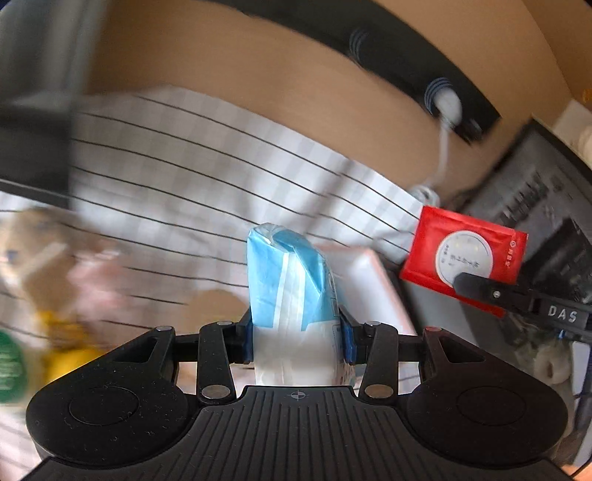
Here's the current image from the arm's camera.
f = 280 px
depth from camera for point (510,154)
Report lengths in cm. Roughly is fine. 33
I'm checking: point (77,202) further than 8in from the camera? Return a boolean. true
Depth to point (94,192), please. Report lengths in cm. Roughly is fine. 28
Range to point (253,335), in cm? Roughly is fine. 11
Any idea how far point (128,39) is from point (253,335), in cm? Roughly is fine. 36
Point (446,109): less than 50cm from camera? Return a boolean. true
